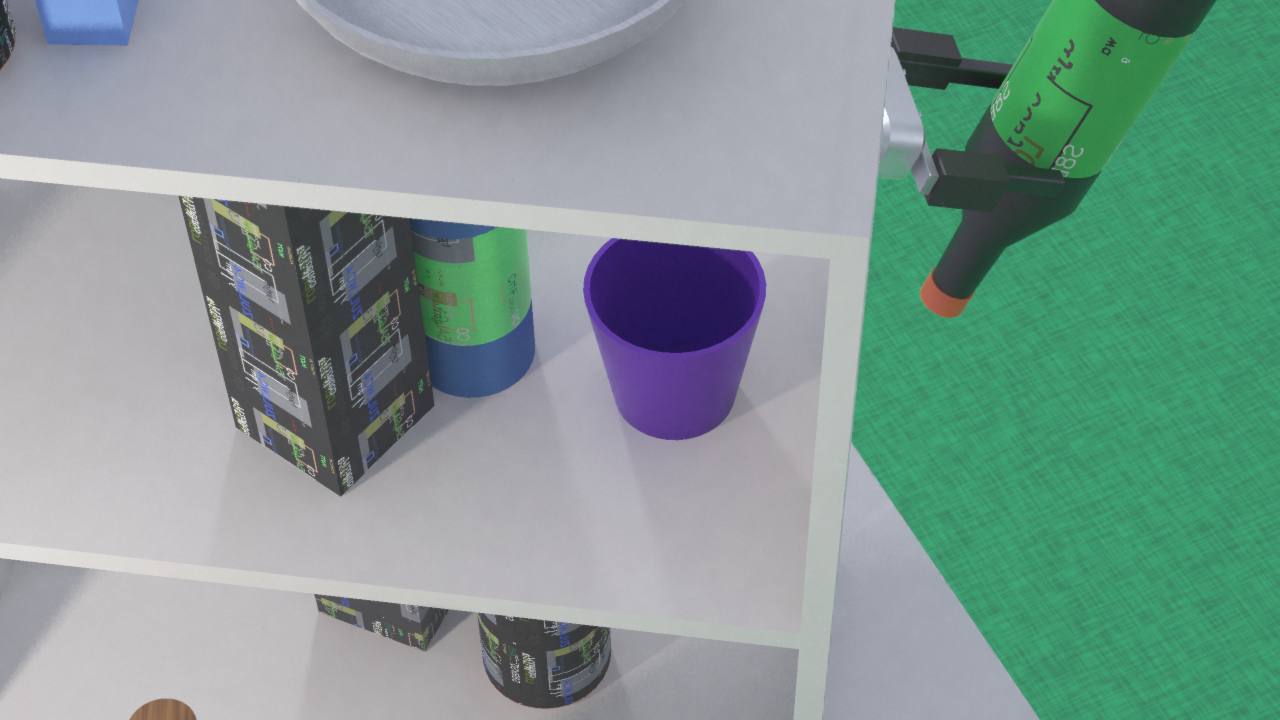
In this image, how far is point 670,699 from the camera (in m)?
1.310

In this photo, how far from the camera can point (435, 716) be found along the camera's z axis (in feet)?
4.280

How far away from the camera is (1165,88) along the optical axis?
9.273ft

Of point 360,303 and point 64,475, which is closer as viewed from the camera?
point 360,303

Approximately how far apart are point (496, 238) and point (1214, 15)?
2073mm

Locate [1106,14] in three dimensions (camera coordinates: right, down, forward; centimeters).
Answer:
(25.2, -18.7, 124.1)

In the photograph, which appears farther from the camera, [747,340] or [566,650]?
[566,650]

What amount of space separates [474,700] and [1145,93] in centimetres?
51.0

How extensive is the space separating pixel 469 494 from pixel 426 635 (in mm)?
270

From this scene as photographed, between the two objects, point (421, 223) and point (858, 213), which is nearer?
point (858, 213)

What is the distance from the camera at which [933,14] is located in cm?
291.4

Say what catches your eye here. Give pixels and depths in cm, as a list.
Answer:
- cup (673, 319): 111.3 cm

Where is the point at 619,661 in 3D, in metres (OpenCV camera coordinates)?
(-0.012, 0.174, 1.326)

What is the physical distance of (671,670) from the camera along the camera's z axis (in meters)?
1.321

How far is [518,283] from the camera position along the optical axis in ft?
3.497

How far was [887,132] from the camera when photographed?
4.146 feet

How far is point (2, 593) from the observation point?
135.9 cm

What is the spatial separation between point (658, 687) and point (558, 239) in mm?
291
